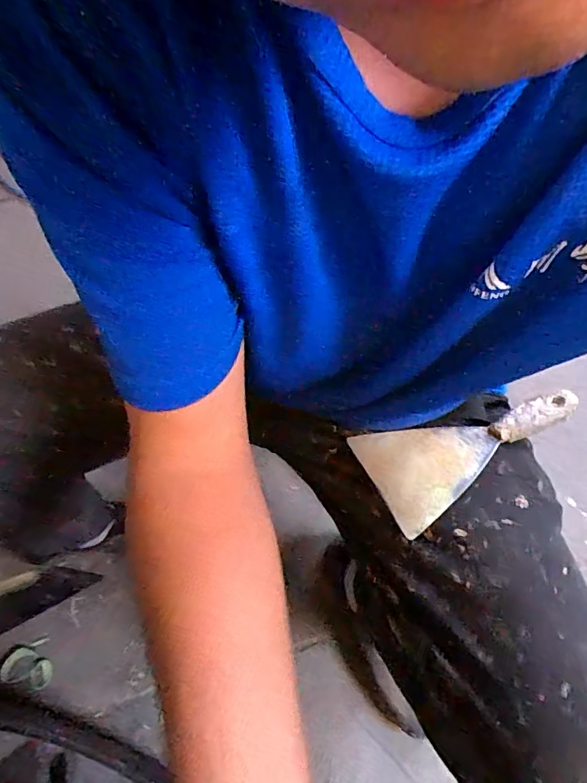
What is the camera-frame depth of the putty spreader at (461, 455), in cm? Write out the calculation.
Edges: (385, 504), (571, 391)
Actual span across the view ~ 19.6 cm
Span in the image = sqrt((571 - 385)**2 + (504 - 391)**2) = 218 px
Focal length ~ 450 px
Depth = focal length * actual span / span in the image = 450 * 19.6 / 218 = 40.5 cm
